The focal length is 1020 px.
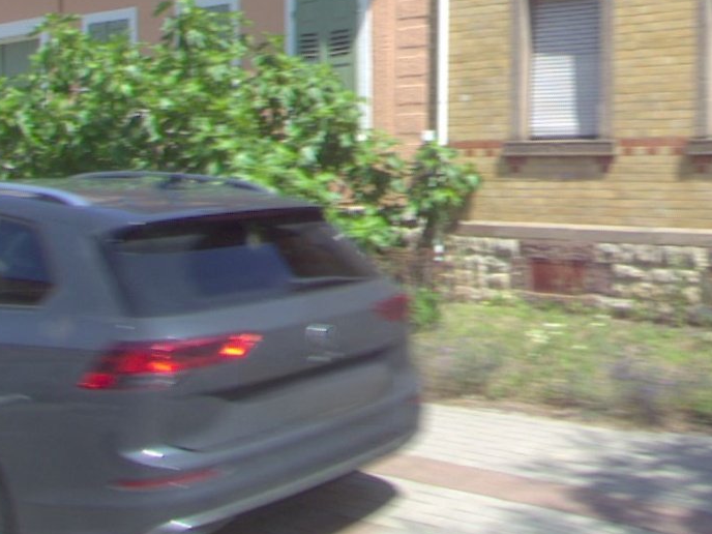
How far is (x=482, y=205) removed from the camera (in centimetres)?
1046

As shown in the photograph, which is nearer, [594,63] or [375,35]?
[594,63]

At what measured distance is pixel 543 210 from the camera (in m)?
9.92

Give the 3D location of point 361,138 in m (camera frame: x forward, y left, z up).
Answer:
(11.46, -0.09, 1.38)

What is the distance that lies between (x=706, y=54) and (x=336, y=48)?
185 inches

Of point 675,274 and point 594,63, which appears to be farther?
point 594,63

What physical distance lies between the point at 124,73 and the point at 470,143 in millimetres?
3366

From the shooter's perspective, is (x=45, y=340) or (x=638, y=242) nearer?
(x=45, y=340)

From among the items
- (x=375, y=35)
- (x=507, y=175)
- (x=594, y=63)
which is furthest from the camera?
(x=375, y=35)

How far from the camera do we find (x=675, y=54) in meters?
8.75

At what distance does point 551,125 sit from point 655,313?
7.29 ft

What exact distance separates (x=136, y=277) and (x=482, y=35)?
719cm

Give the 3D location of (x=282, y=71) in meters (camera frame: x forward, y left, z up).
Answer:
(10.62, 0.72, 1.92)

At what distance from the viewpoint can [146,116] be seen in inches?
367

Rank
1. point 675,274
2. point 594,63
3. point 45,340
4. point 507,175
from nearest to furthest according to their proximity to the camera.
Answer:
point 45,340 → point 675,274 → point 594,63 → point 507,175

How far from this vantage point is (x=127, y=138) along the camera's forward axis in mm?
10918

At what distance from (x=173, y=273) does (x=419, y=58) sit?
7498mm

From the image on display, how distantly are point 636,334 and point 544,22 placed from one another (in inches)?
132

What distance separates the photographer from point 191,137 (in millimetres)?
10344

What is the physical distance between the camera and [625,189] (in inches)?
363

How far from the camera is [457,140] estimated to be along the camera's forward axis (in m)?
10.6

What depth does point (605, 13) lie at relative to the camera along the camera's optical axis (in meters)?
9.23

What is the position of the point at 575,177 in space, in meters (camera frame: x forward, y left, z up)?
(9.62, -2.12, 0.82)
